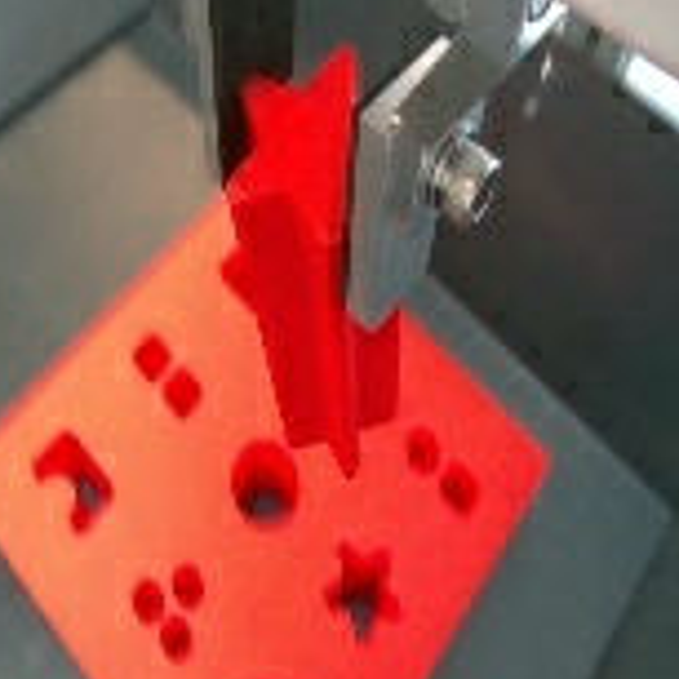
Depth of pixel (x=201, y=636) from the viewer? Tell me briefly. -> Roughly 33.1cm.
Depth of pixel (x=308, y=193) from the viewer? Tell me briefly. -> Roughly 13.7cm.
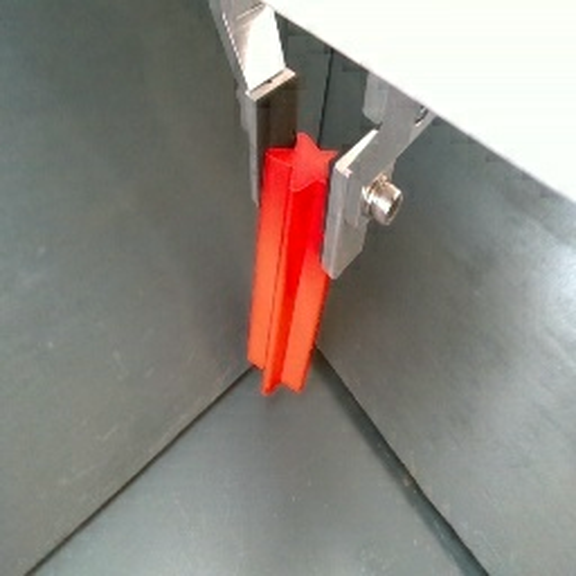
Depth of pixel (x=104, y=163) from the viewer? Tell me briefly. -> Roughly 17.6cm.
Depth of pixel (x=329, y=331) from the viewer? Tell me briefly. -> Roughly 22.8cm.
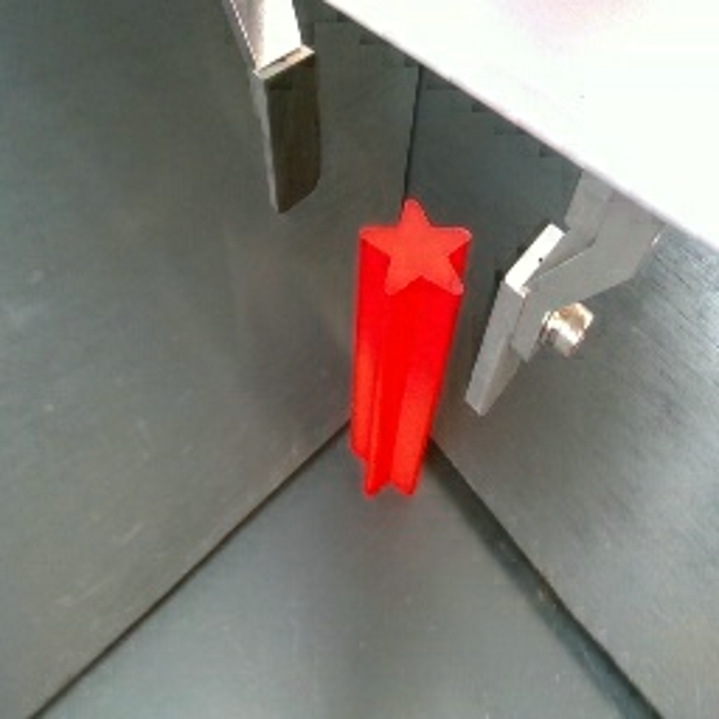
Depth of pixel (x=175, y=386) from the viewer? Tell me briefly. -> Roughly 17.2cm.
Depth of pixel (x=344, y=77) from the viewer? Tell me briefly. -> Roughly 20.4cm.
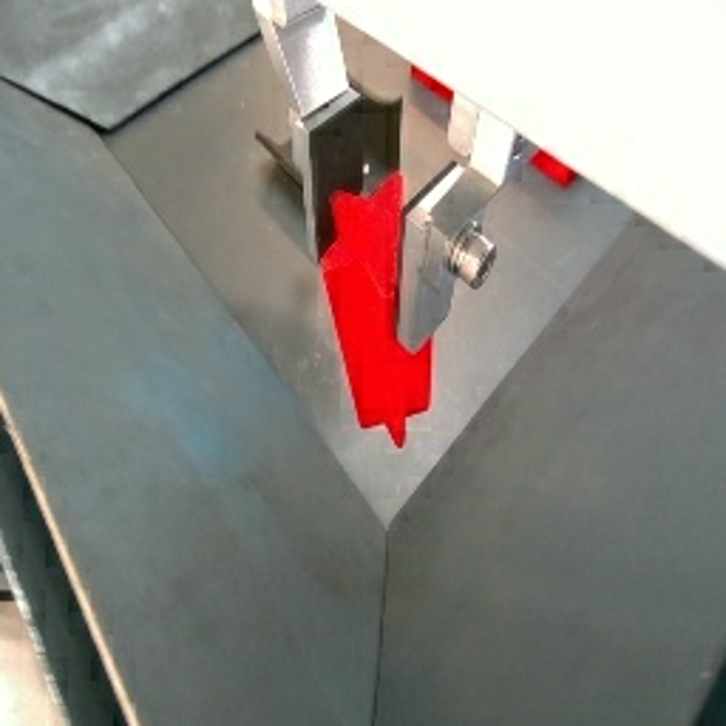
Depth of pixel (x=222, y=693) from the viewer? Tell me briefly. -> Roughly 19.8cm.
Depth of pixel (x=267, y=628) from the viewer? Tell me briefly. -> Roughly 23.1cm.
